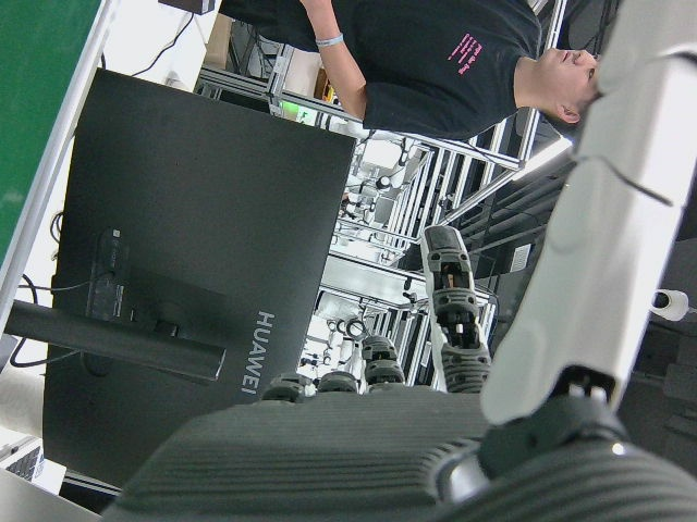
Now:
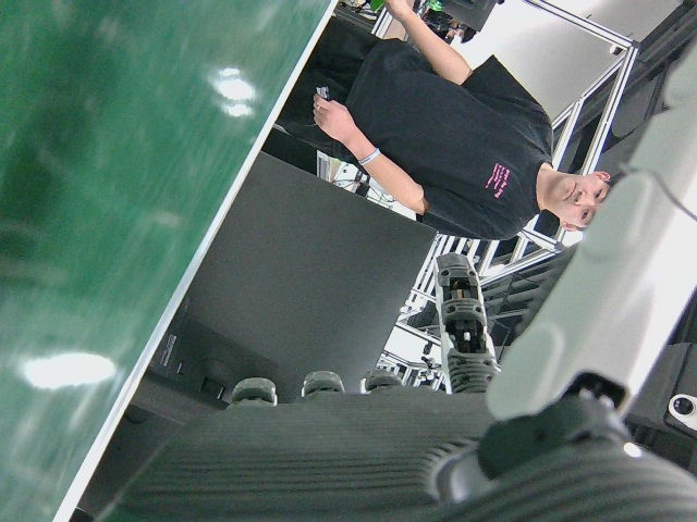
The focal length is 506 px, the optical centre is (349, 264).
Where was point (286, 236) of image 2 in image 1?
[211, 167]
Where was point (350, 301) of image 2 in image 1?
[284, 221]
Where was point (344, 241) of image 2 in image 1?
[268, 163]
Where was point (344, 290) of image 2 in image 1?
[277, 211]
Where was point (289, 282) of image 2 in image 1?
[221, 212]
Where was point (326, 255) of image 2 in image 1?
[252, 179]
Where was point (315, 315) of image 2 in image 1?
[253, 241]
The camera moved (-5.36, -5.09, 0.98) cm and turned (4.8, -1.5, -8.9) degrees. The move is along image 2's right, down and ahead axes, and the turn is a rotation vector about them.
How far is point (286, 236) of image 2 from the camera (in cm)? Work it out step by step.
Match in image 1: (211, 167)
Lens distortion: small
Without the rotation = (211, 167) rotated by (-4.8, 1.5, 8.9) degrees = (240, 192)
Parallax in x = 240 - 286 = -46 px
Pixels from centre = 240 - 349 = -109 px
Depth = (focal length · move right - pixels from centre · move ahead) / parallax = (506 · (-5.36) - (-109) · 0.98) / (-46) = (-2712.16 - (-106.82)) / (-46) = -2605.34 / (-46) = 56.6 cm
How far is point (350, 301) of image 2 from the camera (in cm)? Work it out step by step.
Match in image 1: (284, 221)
Lens distortion: small
Without the rotation = (284, 221) rotated by (-4.8, 1.5, 8.9) degrees = (302, 255)
Parallax in x = 302 - 350 = -48 px
Pixels from centre = 302 - 349 = -47 px
Depth = (focal length · move right - pixels from centre · move ahead) / parallax = (506 · (-5.36) - (-47) · 0.98) / (-48) = (-2712.16 - (-46.06)) / (-48) = -2666.1 / (-48) = 55.5 cm
